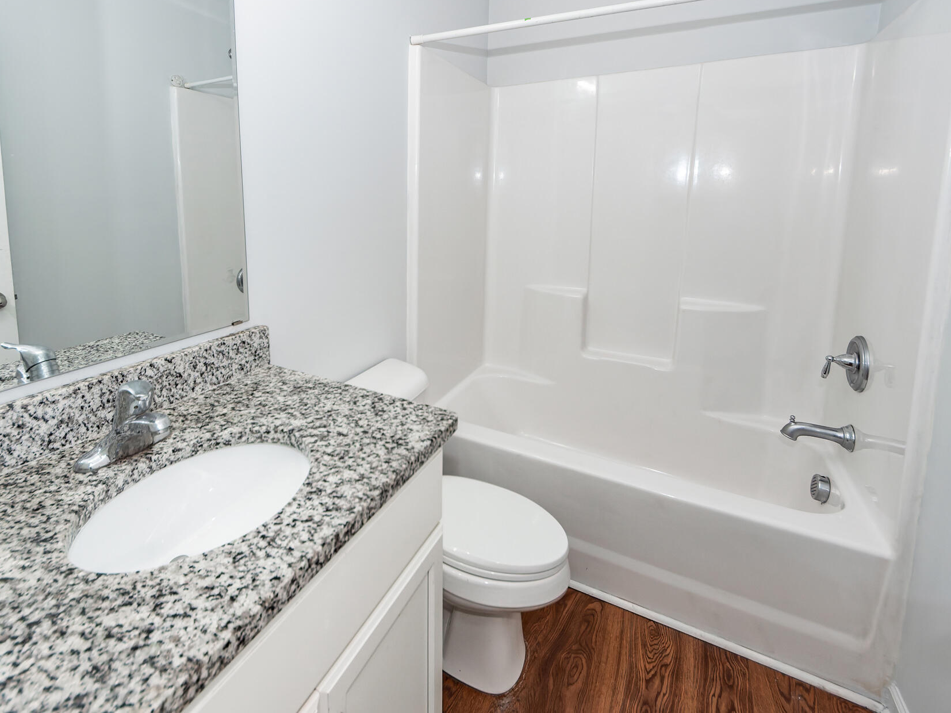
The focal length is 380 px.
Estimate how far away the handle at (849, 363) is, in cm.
126.2
